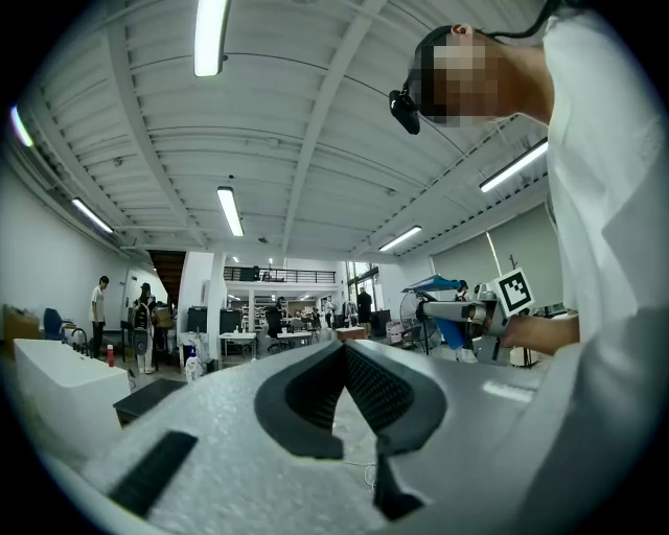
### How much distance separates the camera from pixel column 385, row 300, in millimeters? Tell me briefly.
The range from the camera to pixel column 385, row 300 is 5517 millimeters.

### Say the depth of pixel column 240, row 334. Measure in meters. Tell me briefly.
The distance between the lens and pixel column 240, row 334 is 2.870 meters.

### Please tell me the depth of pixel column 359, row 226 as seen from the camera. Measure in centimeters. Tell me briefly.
The z-distance from the camera to pixel column 359, row 226 is 323.8 centimeters.

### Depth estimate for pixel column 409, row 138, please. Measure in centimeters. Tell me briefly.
From the viewpoint of this photo, pixel column 409, row 138 is 137.1 centimeters away.

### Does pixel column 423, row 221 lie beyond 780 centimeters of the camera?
no

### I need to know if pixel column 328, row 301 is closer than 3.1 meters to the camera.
no

